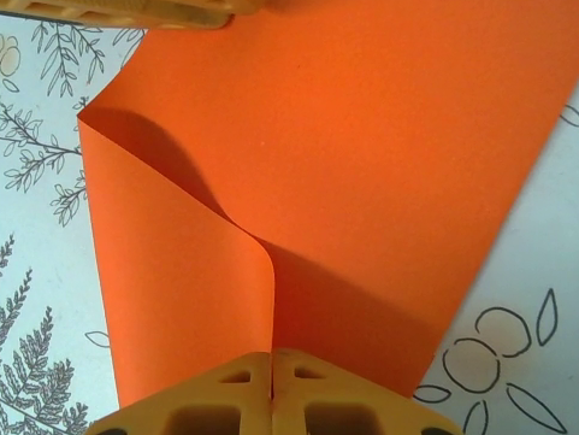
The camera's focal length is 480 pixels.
**Question:** In this photo, does the sheet at (x=365, y=119) lie less than 21cm from the point the shot was taken from?
**Answer:** Yes.

**Question:** The spot at (x=272, y=405) and the sheet at (x=365, y=119): distance? A rough figure will do.
**Answer:** About 6cm apart.

**Question:** How far is it from the spot at (x=270, y=145) over to the spot at (x=308, y=168)? A rough figure will do.
**Answer:** Best guess: 1cm.

